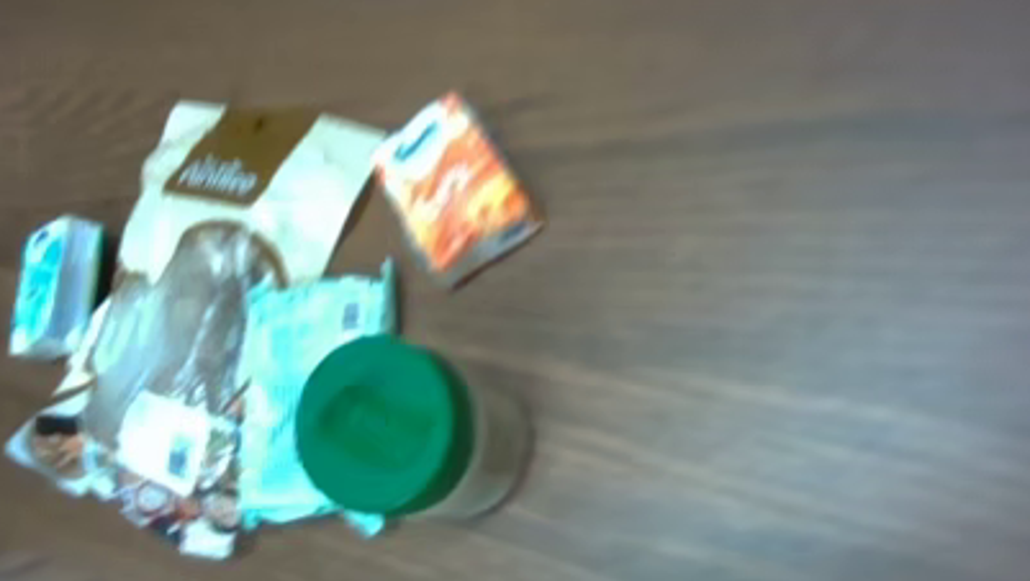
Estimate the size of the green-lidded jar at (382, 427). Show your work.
Real size ~ 9.6 cm
Edge pixels: (304, 388), (509, 491)
Size in the image = sqrt((509 - 304)**2 + (491 - 388)**2) = 229 px
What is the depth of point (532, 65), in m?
0.401
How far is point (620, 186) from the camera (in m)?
0.372
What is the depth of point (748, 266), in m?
0.342
